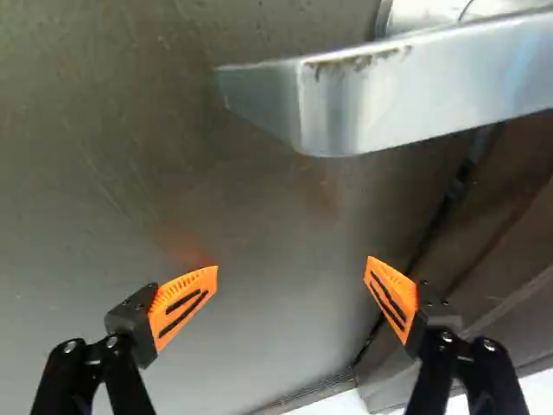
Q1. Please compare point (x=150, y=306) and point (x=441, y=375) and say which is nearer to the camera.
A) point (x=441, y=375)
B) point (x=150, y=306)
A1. A)

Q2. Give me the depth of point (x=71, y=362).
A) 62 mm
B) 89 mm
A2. B)

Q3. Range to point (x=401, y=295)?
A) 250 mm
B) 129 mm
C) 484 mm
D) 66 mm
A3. B)

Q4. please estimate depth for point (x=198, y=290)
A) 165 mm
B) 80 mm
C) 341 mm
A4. A)

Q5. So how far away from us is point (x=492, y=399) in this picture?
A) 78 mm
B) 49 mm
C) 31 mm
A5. A)

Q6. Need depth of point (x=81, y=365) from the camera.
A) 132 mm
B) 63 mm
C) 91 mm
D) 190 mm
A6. C)

